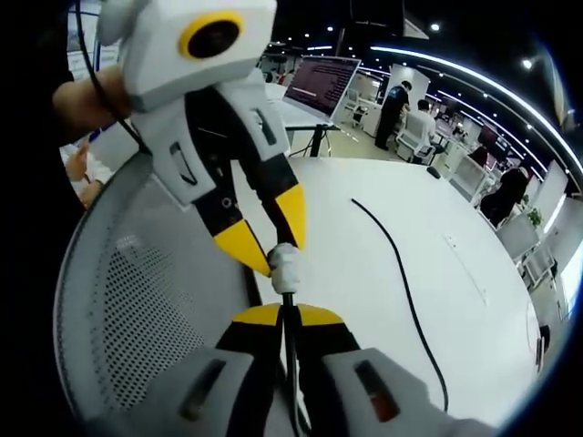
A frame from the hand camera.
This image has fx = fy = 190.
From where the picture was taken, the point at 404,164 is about 850 millimetres away.
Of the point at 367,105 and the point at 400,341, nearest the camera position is the point at 400,341.
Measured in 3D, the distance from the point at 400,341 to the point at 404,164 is 884 millimetres.
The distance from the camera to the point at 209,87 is 87 millimetres.
